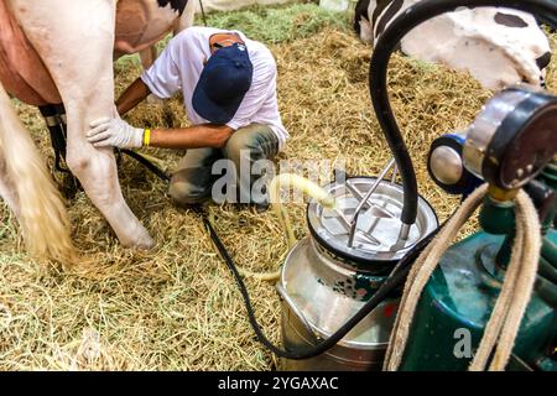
Question: what depth is the blue baseball cap at
Answer in m. A rough figure will do.
Answer: 2.3 m

Question: I'd like the distance from the camera to the white t-shirt. Answer in m. A rough figure will do.
Answer: 2.5 m

Question: which of pixel (360, 156) and pixel (90, 291) does the camera see from farther away
Answer: pixel (360, 156)

Question: How far does pixel (246, 270) lie from the point of view of this shot? Answer in m. A rough figure will do.
Answer: 2.4 m

Question: Looking at this photo, what's the depth of pixel (121, 319)? Answer in m. A rough figure will do.
Answer: 2.2 m

